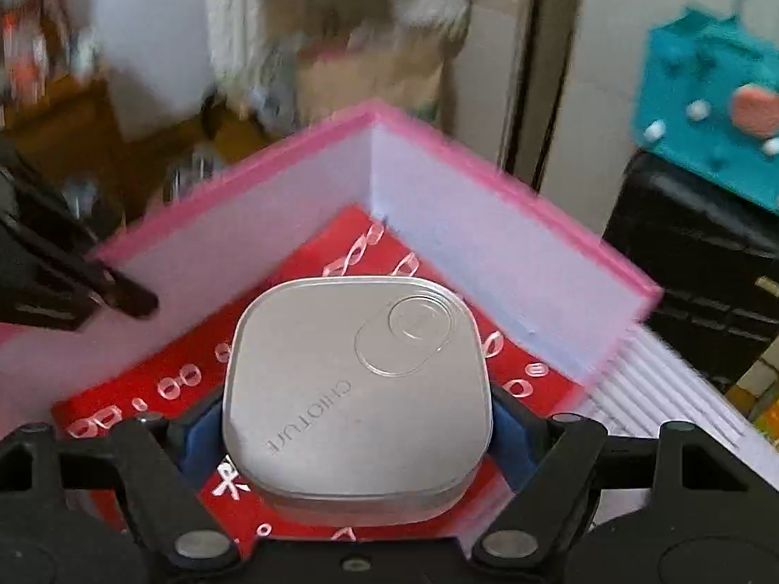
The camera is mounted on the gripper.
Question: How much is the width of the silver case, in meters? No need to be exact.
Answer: 0.06

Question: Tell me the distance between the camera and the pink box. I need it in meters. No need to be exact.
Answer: 0.30

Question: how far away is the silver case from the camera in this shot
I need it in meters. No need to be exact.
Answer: 0.12

